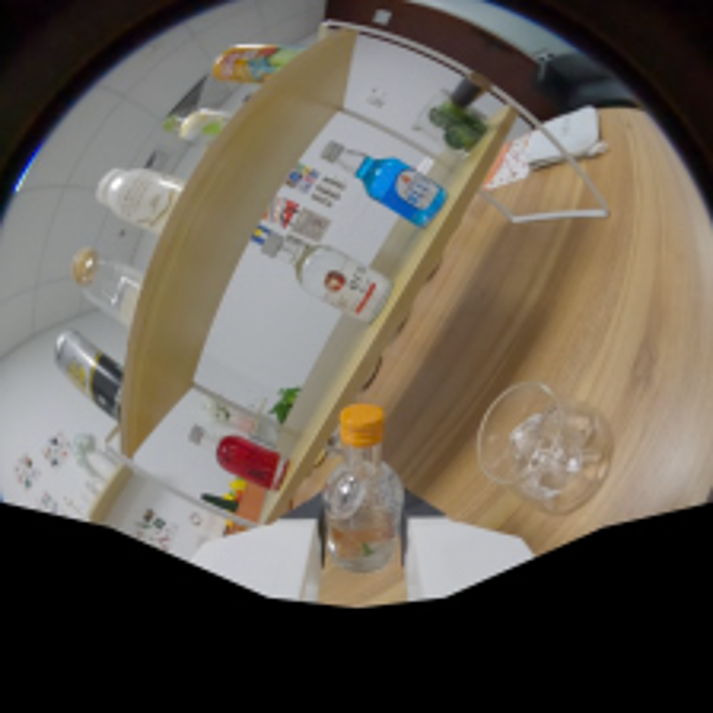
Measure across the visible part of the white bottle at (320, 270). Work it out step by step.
Actual span ≈ 3.4 cm
Edges: (310, 290), (333, 248)
Span in pixels = sqrt((333 - 310)^2 + (290 - 248)^2) = 48 px
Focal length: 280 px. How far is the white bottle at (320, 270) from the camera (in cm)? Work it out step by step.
Depth = focal length * actual span / span in pixels = 280 * 3.4 / 48 = 19.8 cm
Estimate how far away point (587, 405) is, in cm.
13.1
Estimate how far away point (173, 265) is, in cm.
17.1
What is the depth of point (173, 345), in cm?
24.2
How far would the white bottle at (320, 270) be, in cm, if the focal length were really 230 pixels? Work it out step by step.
Depth = focal length * actual span / span in pixels = 230 * 3.4 / 48 = 16.3 cm
